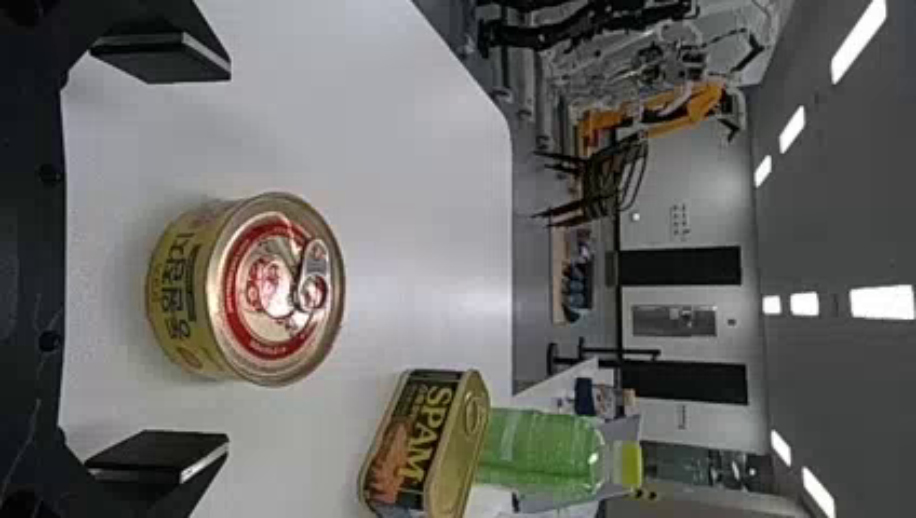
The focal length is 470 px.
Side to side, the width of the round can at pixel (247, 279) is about 7.8 cm.
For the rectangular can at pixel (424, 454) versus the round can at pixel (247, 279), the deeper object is the rectangular can.
